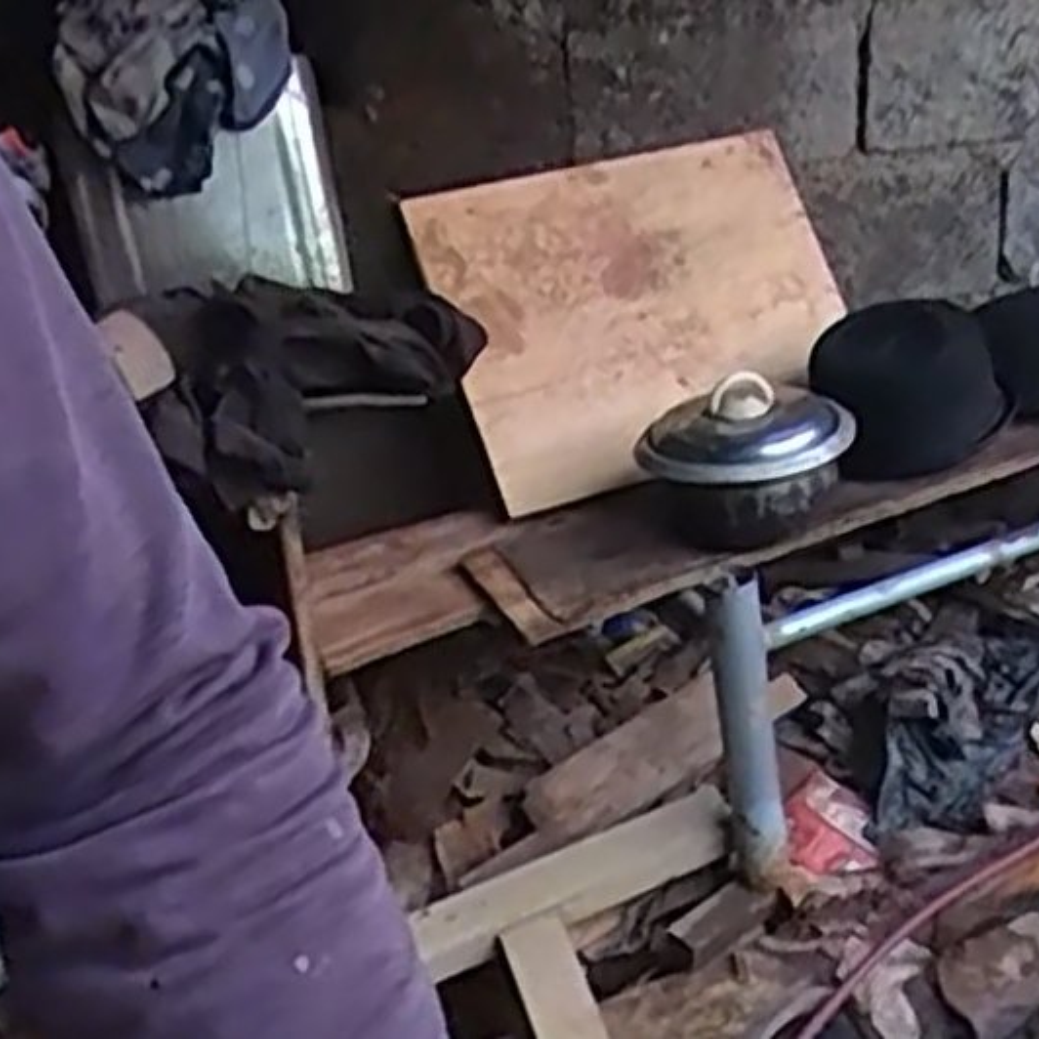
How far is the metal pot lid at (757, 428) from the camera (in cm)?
141.0
